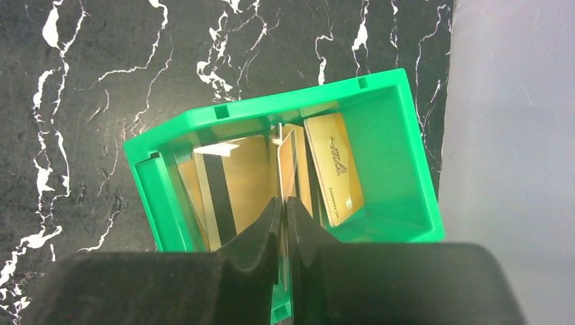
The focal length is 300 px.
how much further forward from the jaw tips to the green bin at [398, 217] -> 2.8 cm.
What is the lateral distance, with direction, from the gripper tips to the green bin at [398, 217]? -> 9.1 cm to the right.
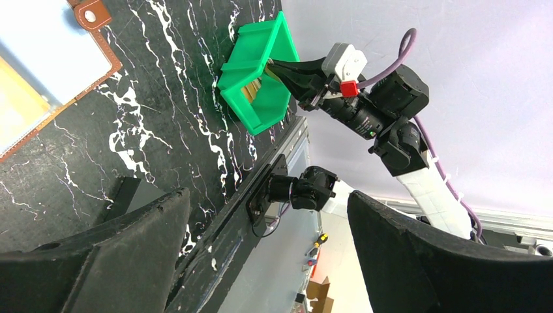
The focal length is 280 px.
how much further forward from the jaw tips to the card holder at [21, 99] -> 9.3 cm.
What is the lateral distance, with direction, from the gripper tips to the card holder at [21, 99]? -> 19.3 cm to the left.
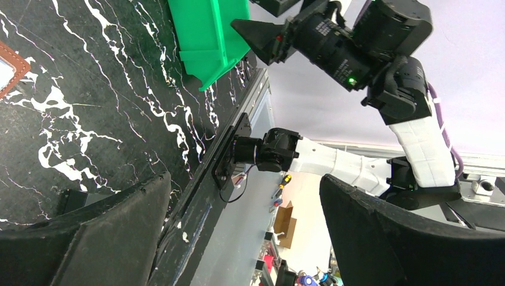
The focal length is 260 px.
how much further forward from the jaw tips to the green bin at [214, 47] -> 26.2 cm.
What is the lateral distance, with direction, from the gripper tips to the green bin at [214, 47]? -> 4.6 cm to the left.
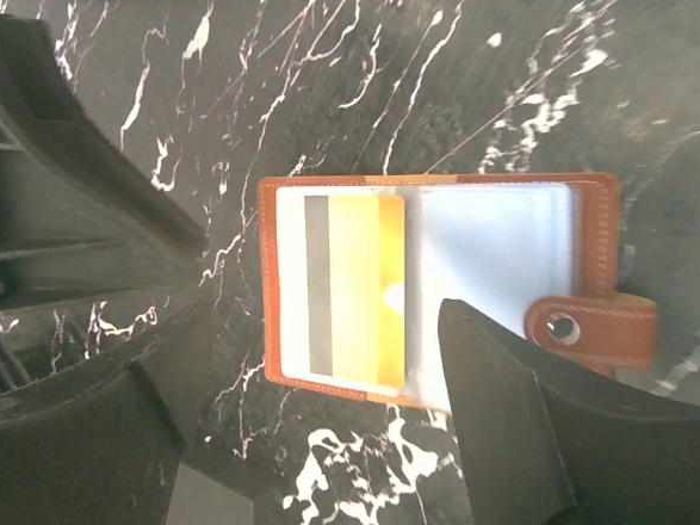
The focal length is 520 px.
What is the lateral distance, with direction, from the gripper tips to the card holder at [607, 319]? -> 9.5 cm to the right.
